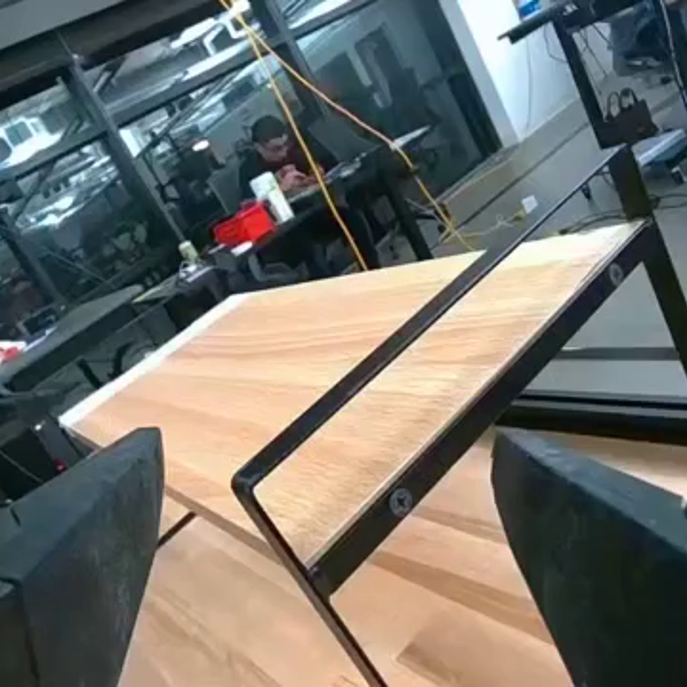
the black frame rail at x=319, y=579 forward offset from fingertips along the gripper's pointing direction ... 4 cm
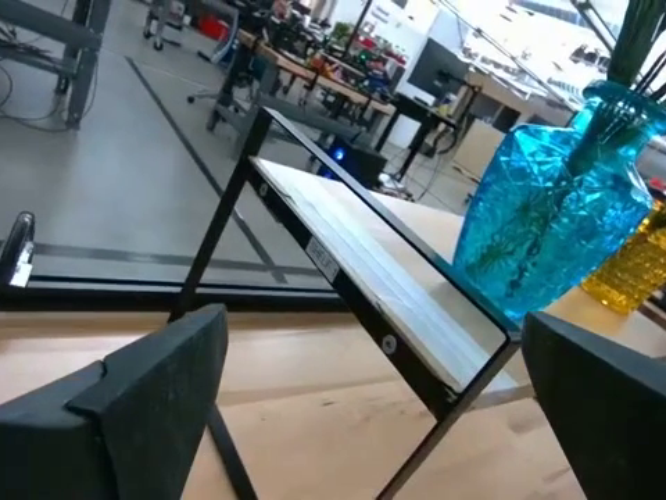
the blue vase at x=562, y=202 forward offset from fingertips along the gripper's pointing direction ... 12 cm
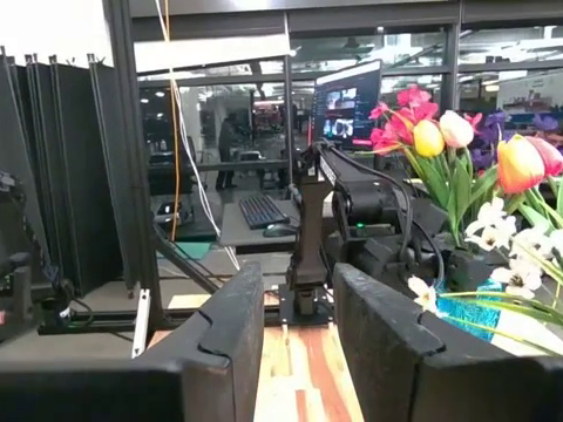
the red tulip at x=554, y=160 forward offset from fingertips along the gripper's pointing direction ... 23 cm
